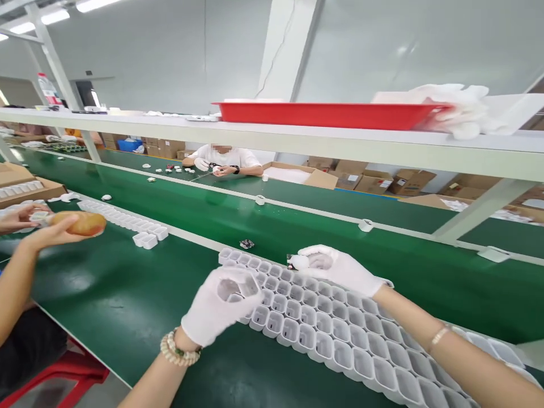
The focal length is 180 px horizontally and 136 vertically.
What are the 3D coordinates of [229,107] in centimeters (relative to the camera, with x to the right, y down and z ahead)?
(-7.7, -23.0, 32.0)

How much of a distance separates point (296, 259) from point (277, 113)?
345 mm

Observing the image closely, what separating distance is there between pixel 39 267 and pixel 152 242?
29.2 centimetres

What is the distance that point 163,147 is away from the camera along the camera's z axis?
4.125 metres

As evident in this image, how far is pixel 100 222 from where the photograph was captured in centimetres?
32.8

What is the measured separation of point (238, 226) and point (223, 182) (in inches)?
20.01

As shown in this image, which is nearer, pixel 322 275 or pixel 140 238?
pixel 322 275

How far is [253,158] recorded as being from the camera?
131.1 centimetres

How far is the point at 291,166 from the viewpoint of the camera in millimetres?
1701

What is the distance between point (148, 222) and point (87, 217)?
0.821ft

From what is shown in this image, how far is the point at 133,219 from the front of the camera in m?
0.538

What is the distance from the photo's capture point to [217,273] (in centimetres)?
25.4

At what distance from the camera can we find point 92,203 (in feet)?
1.897

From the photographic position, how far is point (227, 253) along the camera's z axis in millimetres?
494

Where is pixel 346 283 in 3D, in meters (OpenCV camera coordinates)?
(0.115, 0.174, 0.338)

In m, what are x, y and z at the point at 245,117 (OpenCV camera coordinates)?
(-0.049, -0.206, 0.326)

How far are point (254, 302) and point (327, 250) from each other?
181 mm

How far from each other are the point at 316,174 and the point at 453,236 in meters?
0.836

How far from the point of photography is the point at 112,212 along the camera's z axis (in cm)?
55.3
